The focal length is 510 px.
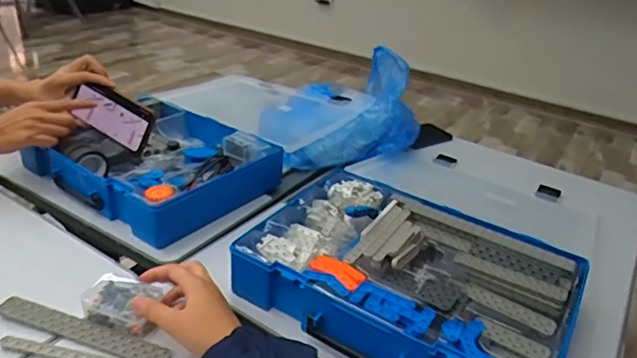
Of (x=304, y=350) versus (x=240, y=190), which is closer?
(x=304, y=350)

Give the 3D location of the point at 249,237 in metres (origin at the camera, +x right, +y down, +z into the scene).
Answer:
(-0.084, 0.071, 0.613)

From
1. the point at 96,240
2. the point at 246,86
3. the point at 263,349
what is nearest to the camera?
the point at 263,349

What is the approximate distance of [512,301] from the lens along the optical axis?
55.9 cm

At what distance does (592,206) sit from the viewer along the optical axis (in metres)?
0.85

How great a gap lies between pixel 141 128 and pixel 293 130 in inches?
10.25

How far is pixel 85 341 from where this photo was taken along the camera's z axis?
52.0 cm

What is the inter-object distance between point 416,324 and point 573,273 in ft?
0.74

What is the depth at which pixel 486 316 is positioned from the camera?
535mm

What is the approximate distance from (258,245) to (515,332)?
0.973 feet

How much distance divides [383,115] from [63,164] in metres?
0.53

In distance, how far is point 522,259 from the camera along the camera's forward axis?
605 mm

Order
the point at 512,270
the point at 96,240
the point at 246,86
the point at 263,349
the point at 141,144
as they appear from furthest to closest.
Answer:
the point at 246,86 → the point at 141,144 → the point at 96,240 → the point at 512,270 → the point at 263,349

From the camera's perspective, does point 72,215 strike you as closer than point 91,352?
No

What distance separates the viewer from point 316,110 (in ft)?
3.31

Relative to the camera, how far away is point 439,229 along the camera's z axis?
2.181ft

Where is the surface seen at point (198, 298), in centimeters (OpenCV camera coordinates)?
(-12.0, 11.9, 50.5)

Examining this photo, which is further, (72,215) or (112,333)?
(72,215)

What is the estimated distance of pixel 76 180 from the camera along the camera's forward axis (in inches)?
28.67

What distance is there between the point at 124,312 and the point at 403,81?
689 mm

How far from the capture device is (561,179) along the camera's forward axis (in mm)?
916

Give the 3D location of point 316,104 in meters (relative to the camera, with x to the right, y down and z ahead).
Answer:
(-0.004, -0.152, 1.033)

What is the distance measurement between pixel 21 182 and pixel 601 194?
971 millimetres
